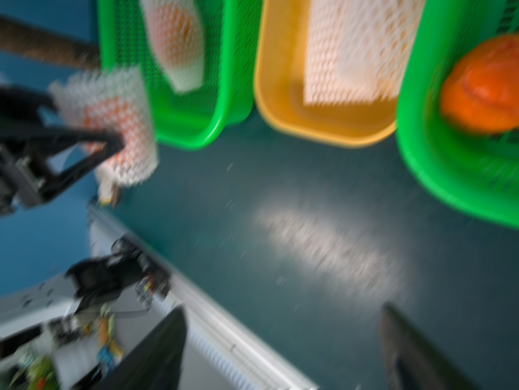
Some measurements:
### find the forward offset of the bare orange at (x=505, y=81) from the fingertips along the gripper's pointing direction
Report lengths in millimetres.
102

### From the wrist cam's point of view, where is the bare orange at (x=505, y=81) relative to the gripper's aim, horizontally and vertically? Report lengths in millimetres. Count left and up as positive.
(-148, 81)

